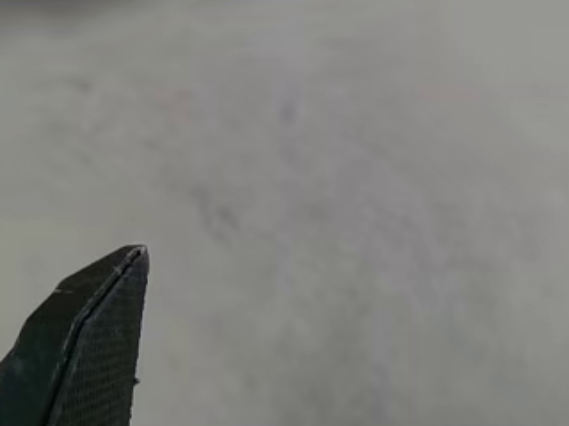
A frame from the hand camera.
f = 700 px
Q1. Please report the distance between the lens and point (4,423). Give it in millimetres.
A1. 69 millimetres, roughly.

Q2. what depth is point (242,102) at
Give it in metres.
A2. Point (242,102) sits about 0.234 metres away.

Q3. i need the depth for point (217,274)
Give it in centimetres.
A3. Point (217,274) sits about 19.5 centimetres away.

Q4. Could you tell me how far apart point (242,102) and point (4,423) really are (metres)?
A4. They're about 0.175 metres apart.

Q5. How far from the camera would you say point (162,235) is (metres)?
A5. Estimated at 0.203 metres.

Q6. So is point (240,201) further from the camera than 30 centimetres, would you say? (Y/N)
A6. N

